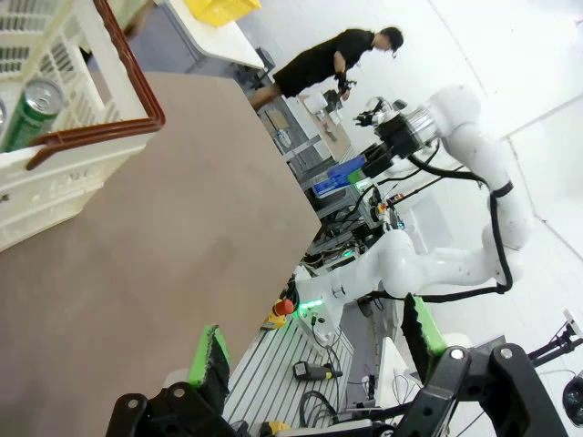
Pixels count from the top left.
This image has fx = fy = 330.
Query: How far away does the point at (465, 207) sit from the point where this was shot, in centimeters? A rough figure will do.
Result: Close to 364 centimeters.
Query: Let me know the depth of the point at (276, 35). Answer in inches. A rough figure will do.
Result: Roughly 147 inches.
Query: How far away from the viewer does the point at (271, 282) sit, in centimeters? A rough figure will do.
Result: Depth: 73 centimeters.
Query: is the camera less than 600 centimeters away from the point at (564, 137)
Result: yes
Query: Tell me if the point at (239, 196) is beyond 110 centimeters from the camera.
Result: no
